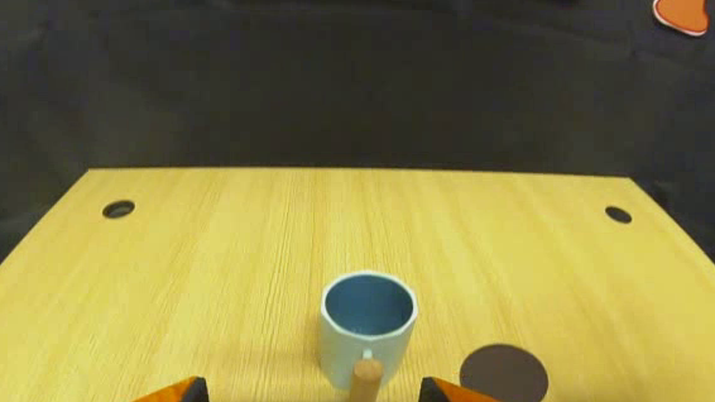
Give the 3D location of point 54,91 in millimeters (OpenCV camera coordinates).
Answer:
(-434, -186, 440)

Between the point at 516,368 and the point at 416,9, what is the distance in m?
0.448

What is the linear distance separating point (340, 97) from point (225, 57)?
15.9 cm

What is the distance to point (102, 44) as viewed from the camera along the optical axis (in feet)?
1.367

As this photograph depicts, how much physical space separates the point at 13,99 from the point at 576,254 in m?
0.827

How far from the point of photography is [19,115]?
17.45 inches

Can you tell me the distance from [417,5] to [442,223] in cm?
30.1

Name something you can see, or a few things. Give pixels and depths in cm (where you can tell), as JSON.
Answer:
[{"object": "wooden desk", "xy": [210, 280], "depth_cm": 36.7}, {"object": "pale cup", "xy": [369, 331]}, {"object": "dark round coaster", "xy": [502, 377], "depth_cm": 28.8}]

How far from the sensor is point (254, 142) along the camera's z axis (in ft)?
1.726

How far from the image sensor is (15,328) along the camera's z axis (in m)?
0.268

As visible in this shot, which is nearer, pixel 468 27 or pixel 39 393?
pixel 39 393

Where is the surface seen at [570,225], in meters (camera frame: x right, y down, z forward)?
(0.285, 0.036, 0.480)

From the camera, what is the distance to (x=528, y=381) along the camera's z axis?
0.283 m

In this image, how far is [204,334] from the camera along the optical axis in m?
0.309

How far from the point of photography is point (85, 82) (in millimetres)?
443

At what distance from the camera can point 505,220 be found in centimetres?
48.4

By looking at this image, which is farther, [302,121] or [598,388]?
[302,121]
